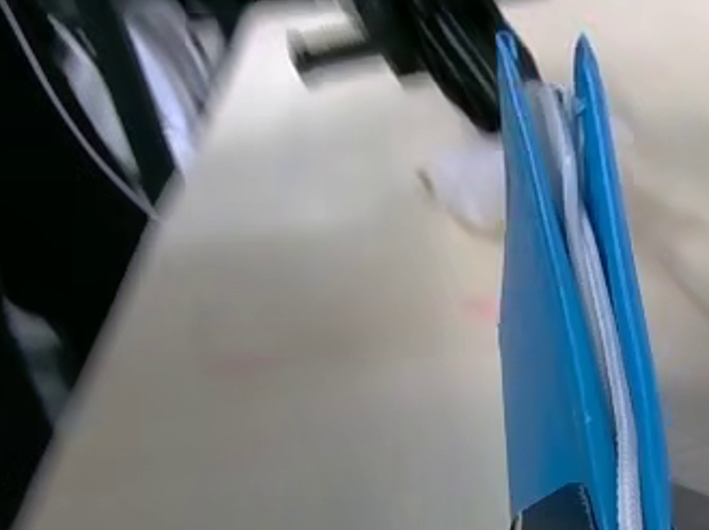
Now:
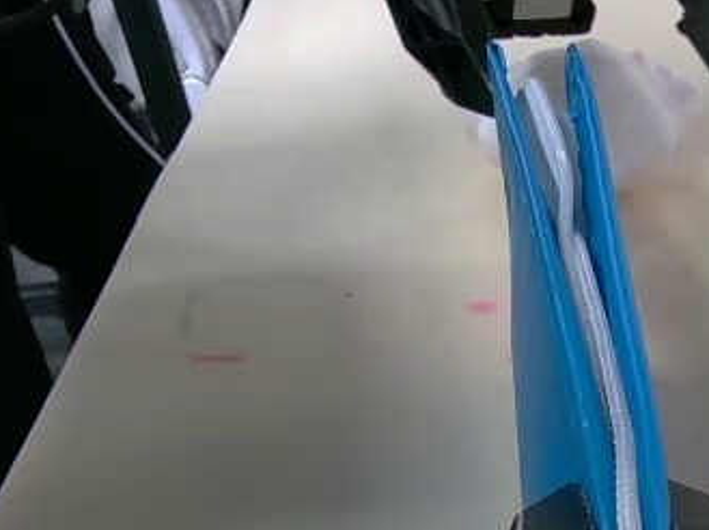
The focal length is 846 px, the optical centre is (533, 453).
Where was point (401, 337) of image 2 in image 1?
[400, 338]
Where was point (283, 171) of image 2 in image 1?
[274, 196]
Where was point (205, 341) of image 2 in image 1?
[213, 354]
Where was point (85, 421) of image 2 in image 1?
[104, 433]
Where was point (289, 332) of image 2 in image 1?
[293, 341]
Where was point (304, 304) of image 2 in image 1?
[305, 315]
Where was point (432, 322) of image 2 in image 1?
[428, 323]
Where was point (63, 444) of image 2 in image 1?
[85, 455]
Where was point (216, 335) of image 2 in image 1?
[223, 348]
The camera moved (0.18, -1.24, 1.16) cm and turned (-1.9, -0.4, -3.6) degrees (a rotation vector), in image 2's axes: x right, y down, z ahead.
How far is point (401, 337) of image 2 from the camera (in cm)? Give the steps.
Same point in image 1: (400, 338)
Lens distortion: small
With the camera's turn undone = (400, 338) rotated by (1.9, 0.4, 3.6) degrees = (414, 301)
Shift in y = 301 - 337 = -36 px
Pixels from centre = 301 - 453 = -152 px
Depth = (focal length × move down - pixels from centre × move ahead) / shift = (846 × (-1.24) - (-152) × 1.16) / (-36) = (-1049.04 - (-176.32)) / (-36) = -872.72 / (-36) = 24.2 cm
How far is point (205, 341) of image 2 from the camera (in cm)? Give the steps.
Same point in image 1: (213, 354)
Lens distortion: small
With the camera's turn undone = (213, 354) rotated by (1.9, 0.4, 3.6) degrees = (226, 306)
Shift in y = 306 - 341 = -35 px
Pixels from centre = 306 - 453 = -147 px
Depth = (focal length × move down - pixels from centre × move ahead) / shift = (846 × (-1.24) - (-147) × 1.16) / (-35) = (-1049.04 - (-170.52)) / (-35) = -878.52 / (-35) = 25.1 cm
